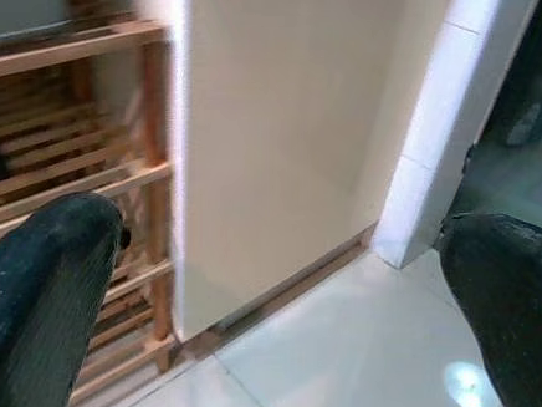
From the camera, how far is the spot at pixel column 352, row 159? No need to be exact. Write numbers in words.
=> Ninety-two centimetres.
From the camera, how far is the spot at pixel column 168, row 156? No need to be exact. Write numbers in words.
=> Sixty-three centimetres.
From the camera, how far is the spot at pixel column 424, row 203? No need to be exact. Write numbers in words.
=> One hundred four centimetres.
From the camera, how far is the spot at pixel column 519, row 13? No need to be exact. Write numbers in words.
=> Eighty-six centimetres.
